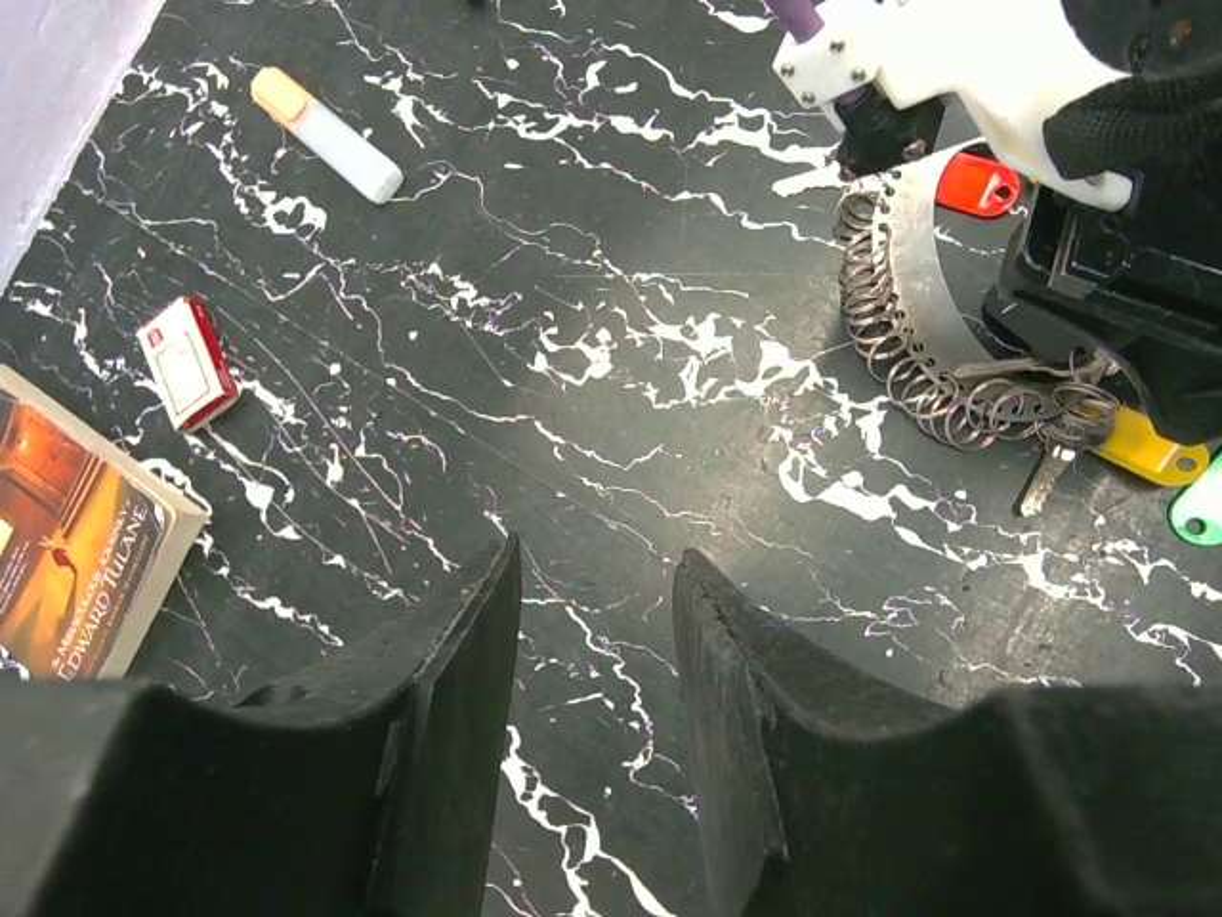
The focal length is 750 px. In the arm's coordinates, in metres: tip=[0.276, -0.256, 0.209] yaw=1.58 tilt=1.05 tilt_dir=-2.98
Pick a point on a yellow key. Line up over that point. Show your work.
Yellow key: at (1169, 463)
Where the gripper would land: (701, 574)
Gap right in the picture ~ 0.179 m
Gap up in the picture ~ 0.042 m
Picture right, in the arm's axes = (cos(yaw), sin(yaw)) = (cos(1.58), sin(1.58)) = (-0.009, 1.000)
Picture up, in the arm's axes = (-sin(yaw), cos(yaw)) = (-1.000, -0.009)
Move = gap right * picture right + gap up * picture up = 0.179 * (-0.009, 1.000) + 0.042 * (-1.000, -0.009) = (-0.044, 0.179) m
Goal = tip + move = (0.276, -0.256) + (-0.044, 0.179) = (0.232, -0.077) m
Distance to move = sqrt((-0.044)**2 + 0.179**2) = 0.184 m
Lined up before moving (within 0.02 m)? 0.184 >= 0.02, so no
